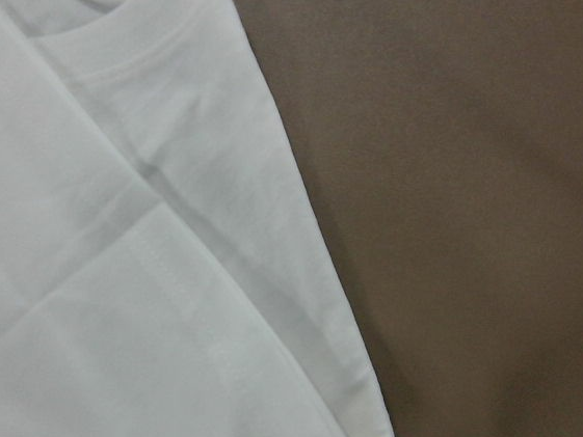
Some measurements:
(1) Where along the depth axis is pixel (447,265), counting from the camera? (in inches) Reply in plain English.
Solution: 6.2 in, roughly.
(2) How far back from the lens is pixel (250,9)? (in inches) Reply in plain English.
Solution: 7.0 in.
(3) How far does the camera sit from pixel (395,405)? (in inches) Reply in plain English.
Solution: Close to 6.3 in.
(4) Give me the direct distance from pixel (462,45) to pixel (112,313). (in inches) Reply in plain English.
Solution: Estimated: 6.2 in.
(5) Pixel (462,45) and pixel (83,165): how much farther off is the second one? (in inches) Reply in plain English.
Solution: Approximately 1.1 in.
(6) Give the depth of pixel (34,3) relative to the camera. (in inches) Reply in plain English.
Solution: That's 7.8 in.
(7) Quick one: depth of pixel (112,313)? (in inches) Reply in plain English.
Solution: Looks like 7.2 in.
